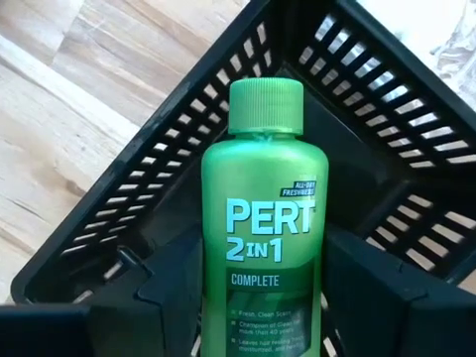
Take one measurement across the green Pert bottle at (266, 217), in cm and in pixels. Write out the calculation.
Real size: about 3.4 cm
Opposite edges: (203, 217), (324, 217)
Size in pixels = 324 - 203 = 121 px
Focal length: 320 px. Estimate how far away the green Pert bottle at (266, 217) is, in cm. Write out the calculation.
Distance = focal length * real size / size in pixels = 320 * 3.4 / 121 = 9.0 cm
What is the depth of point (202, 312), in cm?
9.3
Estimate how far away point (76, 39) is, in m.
0.160
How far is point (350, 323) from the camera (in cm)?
8.0
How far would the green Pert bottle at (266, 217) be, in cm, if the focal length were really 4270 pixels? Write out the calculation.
Distance = focal length * real size / size in pixels = 4270 * 3.4 / 121 = 120.0 cm
